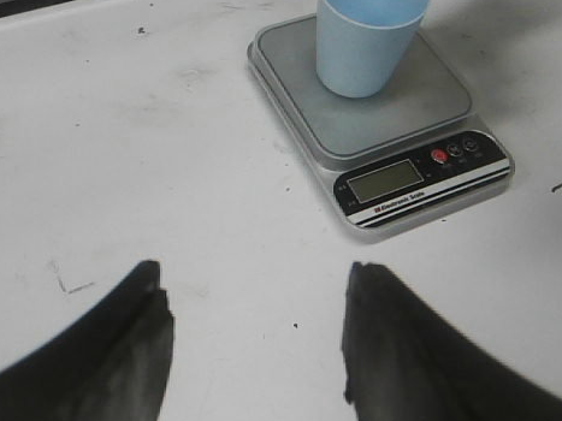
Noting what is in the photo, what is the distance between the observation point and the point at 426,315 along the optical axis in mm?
100

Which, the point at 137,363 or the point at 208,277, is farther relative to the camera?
the point at 208,277

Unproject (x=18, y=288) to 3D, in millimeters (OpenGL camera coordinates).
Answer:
(-171, -50, -388)

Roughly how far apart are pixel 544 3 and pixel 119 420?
0.621m

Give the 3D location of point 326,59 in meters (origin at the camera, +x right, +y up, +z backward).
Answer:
(0.033, 0.110, -0.423)

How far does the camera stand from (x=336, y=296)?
0.405 m

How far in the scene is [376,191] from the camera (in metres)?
0.425

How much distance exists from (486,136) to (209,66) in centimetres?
23.5

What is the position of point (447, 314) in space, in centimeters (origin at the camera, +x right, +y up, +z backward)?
(11.1, -6.9, -40.7)

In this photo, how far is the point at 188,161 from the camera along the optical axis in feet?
1.479

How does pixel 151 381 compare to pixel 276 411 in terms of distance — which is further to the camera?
pixel 276 411

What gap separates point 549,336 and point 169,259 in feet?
0.849

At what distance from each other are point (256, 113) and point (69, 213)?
0.166 metres

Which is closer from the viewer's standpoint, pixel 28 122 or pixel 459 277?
pixel 459 277

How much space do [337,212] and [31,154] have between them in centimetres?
23.3

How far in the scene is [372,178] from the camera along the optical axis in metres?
0.431

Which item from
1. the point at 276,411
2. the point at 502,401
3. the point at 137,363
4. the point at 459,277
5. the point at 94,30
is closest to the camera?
the point at 502,401

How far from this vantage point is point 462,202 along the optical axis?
44.5cm

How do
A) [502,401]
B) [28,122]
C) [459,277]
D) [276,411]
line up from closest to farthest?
[502,401]
[276,411]
[459,277]
[28,122]

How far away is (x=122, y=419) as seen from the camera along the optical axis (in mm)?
90

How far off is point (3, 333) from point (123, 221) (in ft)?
0.338

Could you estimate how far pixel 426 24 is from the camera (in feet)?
1.823

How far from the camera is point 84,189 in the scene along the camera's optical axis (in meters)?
0.430
